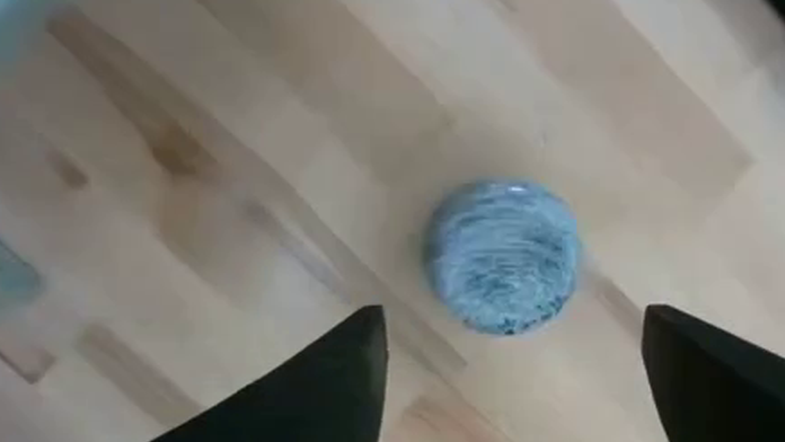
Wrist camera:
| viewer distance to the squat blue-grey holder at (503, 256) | 23.7 cm |
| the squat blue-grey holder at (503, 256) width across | 6.5 cm |
